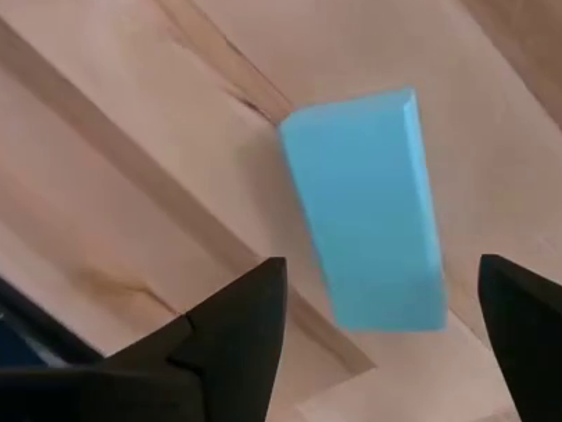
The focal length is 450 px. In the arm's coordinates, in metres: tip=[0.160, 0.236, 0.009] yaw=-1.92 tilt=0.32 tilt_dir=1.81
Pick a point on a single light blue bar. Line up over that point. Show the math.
Single light blue bar: at (365, 210)
Spot straight below the gripper: (392, 262)
Offset right in the picture: about -0.007 m
Offset up in the picture: about 0.014 m
Picture right, in the arm's axes = (cos(yaw), sin(yaw)) = (cos(-1.92), sin(-1.92)) = (-0.342, -0.940)
Picture up, in the arm's axes = (-sin(yaw), cos(yaw)) = (0.940, -0.342)
Move = offset right * picture right + offset up * picture up = -0.007 * (-0.342, -0.940) + 0.014 * (0.940, -0.342) = (0.016, 0.002) m
Target = tip + move = (0.160, 0.236) + (0.016, 0.002) = (0.176, 0.238) m
Distance to move = sqrt(0.016^2 + 0.002^2) = 0.016 m
Already lined up (within 0.02 m)? 0.016 < 0.02, so yes
